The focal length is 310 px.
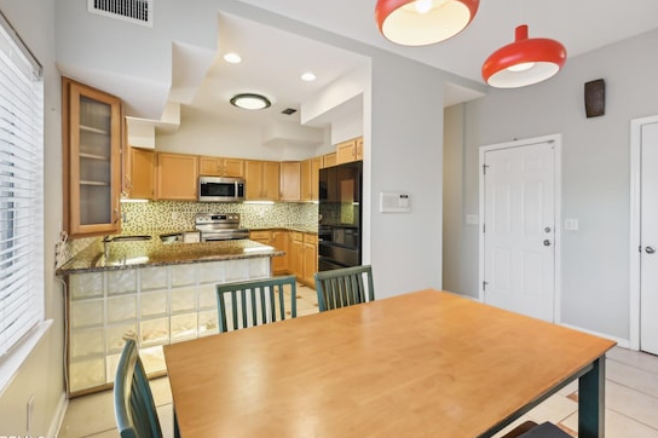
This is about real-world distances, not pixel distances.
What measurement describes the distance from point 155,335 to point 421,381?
83.8 inches

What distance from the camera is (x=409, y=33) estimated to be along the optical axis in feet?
4.20

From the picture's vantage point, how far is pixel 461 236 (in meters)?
4.20

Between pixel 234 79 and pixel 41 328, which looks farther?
pixel 234 79

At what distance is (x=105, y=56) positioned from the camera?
1.83 meters

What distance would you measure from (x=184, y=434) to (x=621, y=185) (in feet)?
12.4

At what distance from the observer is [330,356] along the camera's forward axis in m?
1.18

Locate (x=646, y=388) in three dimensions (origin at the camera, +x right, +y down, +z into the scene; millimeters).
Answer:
(2250, 1201, 2257)

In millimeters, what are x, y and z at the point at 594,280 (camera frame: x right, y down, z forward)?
(2596, 592, 3070)

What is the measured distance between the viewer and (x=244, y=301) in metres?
1.58

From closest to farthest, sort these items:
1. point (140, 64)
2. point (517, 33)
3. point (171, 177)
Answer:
point (517, 33) → point (140, 64) → point (171, 177)

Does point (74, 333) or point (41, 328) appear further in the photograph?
point (74, 333)

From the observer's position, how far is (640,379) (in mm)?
2381

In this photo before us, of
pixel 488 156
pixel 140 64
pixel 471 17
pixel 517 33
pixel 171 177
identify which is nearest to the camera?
pixel 471 17

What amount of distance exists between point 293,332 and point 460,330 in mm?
757

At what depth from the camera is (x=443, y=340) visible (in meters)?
1.32

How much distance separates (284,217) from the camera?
635cm

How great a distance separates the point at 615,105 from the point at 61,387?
4.93 meters

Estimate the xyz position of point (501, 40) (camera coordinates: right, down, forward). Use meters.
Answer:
(1.59, -1.65, 2.81)

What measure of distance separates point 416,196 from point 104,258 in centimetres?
285

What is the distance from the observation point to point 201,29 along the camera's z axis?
214cm

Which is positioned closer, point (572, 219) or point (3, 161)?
point (3, 161)

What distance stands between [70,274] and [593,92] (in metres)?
4.55
